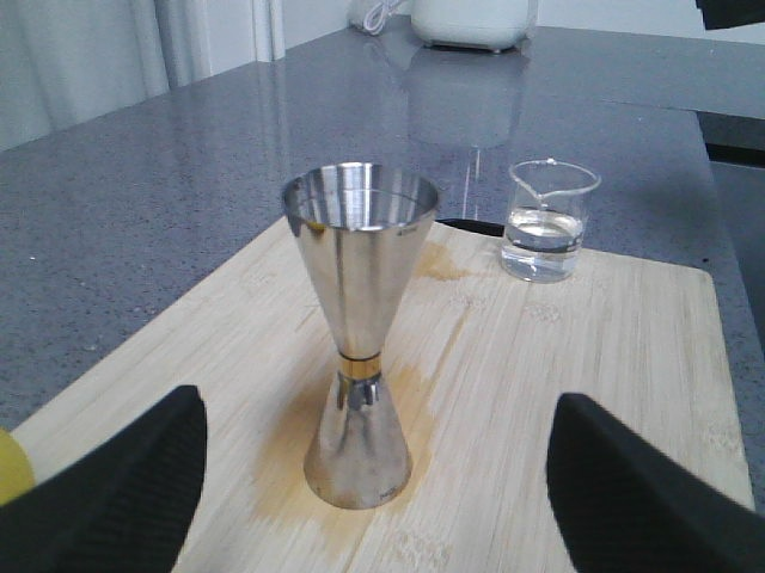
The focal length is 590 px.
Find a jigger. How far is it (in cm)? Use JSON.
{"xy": [360, 346], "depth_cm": 18.8}
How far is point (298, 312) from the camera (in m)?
0.315
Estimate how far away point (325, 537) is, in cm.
20.3
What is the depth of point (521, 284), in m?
0.347
